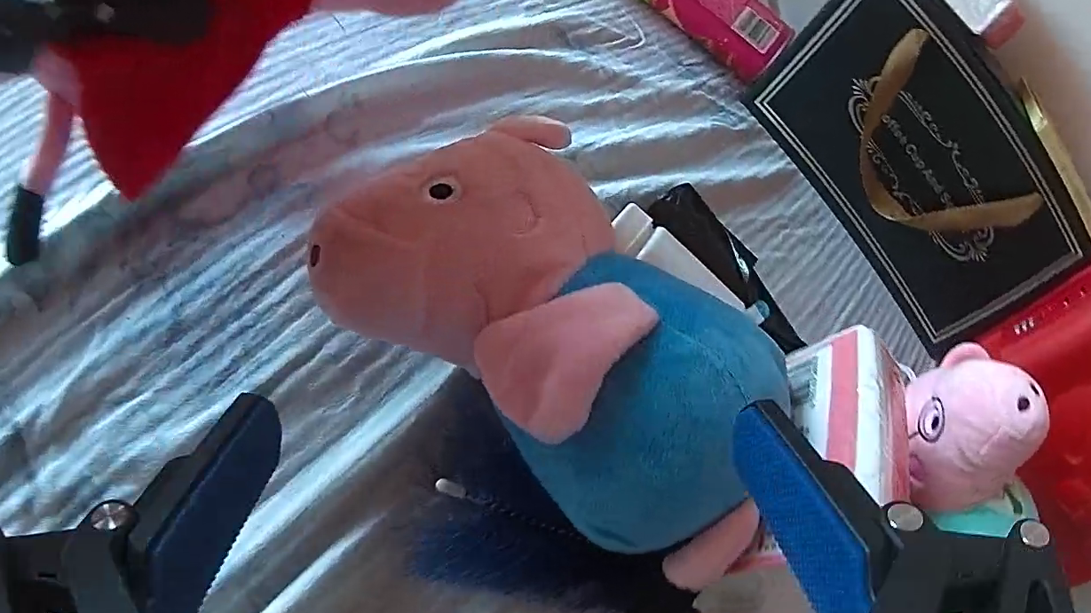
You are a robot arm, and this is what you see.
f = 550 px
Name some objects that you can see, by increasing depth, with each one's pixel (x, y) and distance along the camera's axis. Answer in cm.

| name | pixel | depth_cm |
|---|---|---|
| blue pig plush toy | [621, 386] | 15.0 |
| black plastic package | [682, 210] | 27.9 |

